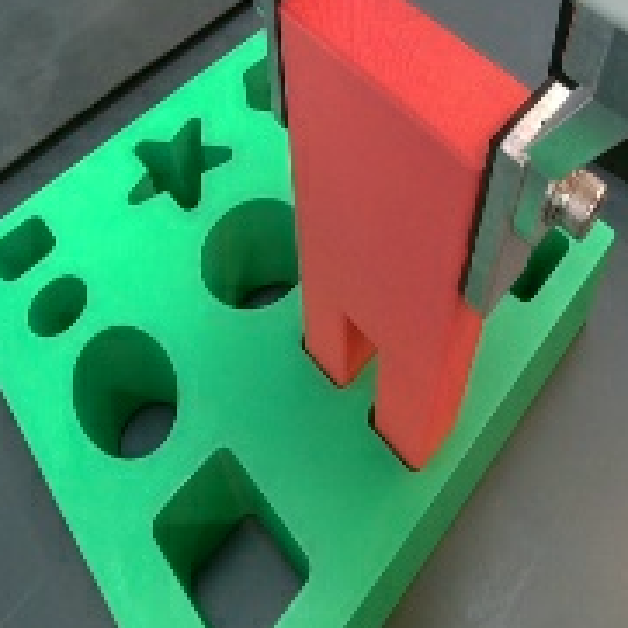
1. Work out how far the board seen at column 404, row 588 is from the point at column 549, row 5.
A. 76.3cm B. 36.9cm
B. 36.9cm
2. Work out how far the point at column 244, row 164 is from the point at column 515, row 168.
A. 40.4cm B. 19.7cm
B. 19.7cm
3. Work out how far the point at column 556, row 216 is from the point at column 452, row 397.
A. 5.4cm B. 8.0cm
B. 8.0cm
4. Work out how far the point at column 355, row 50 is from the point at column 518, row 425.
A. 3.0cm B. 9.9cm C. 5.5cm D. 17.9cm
D. 17.9cm
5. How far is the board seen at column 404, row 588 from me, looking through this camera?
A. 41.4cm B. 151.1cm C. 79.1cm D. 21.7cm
D. 21.7cm
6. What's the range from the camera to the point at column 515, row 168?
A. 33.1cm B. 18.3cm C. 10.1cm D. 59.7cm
C. 10.1cm
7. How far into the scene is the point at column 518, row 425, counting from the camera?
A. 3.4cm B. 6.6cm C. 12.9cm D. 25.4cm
D. 25.4cm
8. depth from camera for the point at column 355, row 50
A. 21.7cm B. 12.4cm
B. 12.4cm
